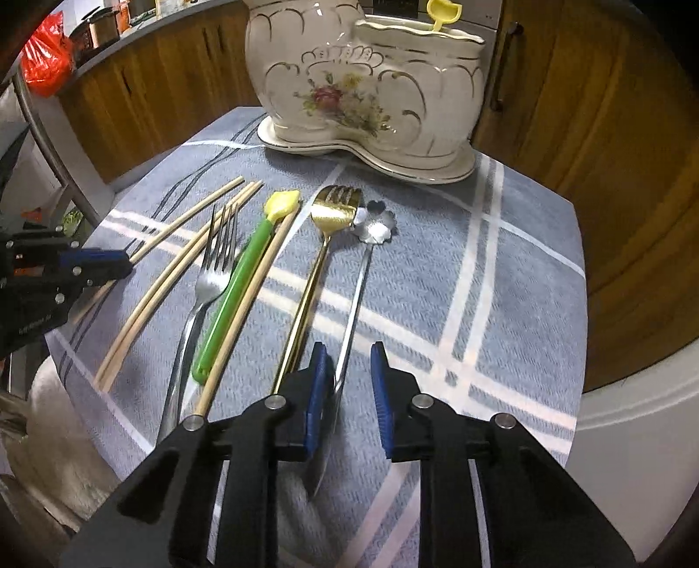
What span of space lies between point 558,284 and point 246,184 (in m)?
0.249

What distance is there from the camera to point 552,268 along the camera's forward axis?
0.500 ft

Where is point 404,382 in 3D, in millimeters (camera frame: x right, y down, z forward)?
(21, 34, 90)

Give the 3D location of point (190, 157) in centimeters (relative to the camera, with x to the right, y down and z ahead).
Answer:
(-16.5, -13.6, 22.5)

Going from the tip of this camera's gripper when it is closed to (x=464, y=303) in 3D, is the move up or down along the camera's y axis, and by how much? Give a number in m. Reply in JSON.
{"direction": "up", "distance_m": 0.027}

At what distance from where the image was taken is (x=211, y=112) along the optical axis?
97.0 cm

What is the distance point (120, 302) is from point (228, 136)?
201 mm

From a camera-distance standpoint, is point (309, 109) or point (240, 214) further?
point (240, 214)

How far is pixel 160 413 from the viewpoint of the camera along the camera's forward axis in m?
0.110

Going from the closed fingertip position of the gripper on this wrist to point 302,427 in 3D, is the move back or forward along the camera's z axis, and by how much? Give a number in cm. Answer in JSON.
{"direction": "back", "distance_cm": 6.0}

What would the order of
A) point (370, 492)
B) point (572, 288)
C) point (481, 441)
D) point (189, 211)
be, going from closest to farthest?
point (481, 441), point (370, 492), point (572, 288), point (189, 211)

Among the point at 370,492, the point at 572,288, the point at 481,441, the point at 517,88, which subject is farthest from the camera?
the point at 517,88

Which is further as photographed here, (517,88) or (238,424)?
(517,88)

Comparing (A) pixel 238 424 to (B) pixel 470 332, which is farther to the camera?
(B) pixel 470 332

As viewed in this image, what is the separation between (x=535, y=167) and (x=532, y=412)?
1.081 ft

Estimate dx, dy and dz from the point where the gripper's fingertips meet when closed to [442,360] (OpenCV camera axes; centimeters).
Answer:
(4.7, 0.1, -0.3)

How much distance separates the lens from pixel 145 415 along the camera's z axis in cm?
10.9

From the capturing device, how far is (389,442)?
2.63 inches

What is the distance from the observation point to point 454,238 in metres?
0.164

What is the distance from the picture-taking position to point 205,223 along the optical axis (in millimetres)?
176

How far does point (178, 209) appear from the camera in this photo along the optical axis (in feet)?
0.612

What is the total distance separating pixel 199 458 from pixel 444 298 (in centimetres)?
13.7

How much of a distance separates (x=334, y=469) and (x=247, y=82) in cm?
139.6

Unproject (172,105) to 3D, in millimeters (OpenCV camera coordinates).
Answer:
(-802, -838, 831)

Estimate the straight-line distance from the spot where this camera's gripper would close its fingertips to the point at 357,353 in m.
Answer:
0.006

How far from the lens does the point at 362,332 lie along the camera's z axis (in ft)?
0.445

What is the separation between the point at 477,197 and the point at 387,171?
7.8 cm
